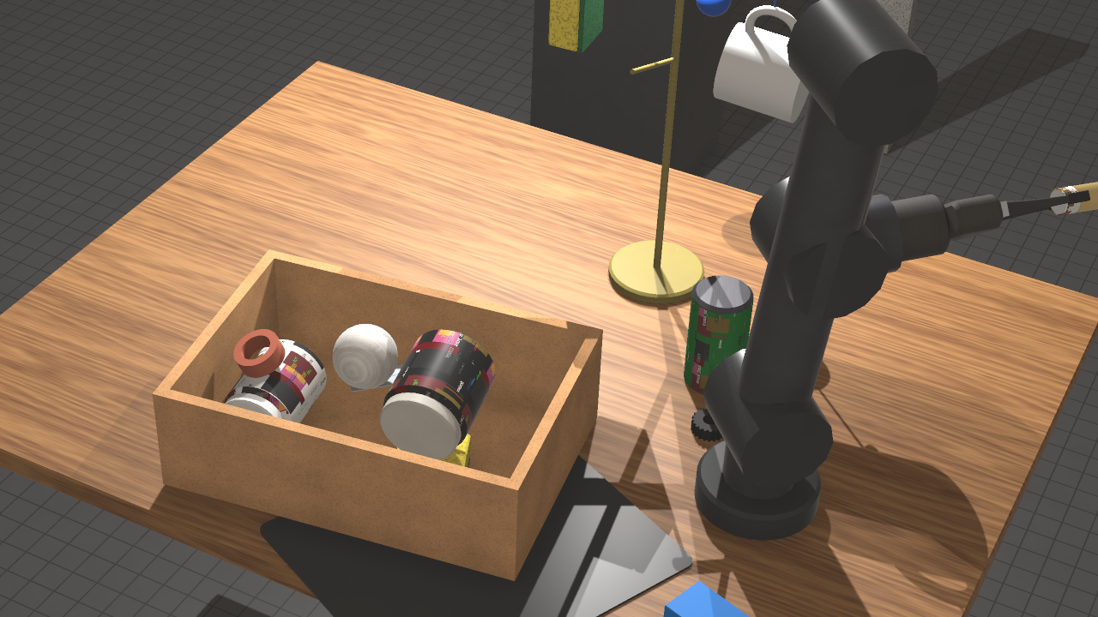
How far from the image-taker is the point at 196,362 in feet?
6.226

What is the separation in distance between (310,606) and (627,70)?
128.3 cm

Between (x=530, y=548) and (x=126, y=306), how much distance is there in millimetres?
598

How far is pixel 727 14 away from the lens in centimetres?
375.9

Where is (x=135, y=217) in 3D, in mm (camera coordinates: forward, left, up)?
(2294, 503, 111)

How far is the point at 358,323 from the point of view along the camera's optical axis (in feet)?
6.708

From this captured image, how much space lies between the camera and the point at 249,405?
1.909m

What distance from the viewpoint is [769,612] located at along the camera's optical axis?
181.2cm

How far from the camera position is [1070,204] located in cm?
179.1

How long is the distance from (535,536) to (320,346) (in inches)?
14.53

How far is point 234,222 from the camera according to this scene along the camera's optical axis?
90.26 inches

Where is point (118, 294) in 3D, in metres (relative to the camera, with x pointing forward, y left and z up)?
(2.171, 0.495, 0.016)

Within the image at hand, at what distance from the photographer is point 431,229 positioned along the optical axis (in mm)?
2296

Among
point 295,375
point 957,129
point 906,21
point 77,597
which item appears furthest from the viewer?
point 957,129

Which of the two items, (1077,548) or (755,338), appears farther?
(1077,548)

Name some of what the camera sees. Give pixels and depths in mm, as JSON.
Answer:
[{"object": "can", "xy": [715, 326], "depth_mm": 2001}, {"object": "gear", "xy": [704, 426], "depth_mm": 2002}]

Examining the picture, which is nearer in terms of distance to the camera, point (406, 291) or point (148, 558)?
point (406, 291)

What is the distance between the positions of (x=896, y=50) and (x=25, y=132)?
271.9cm
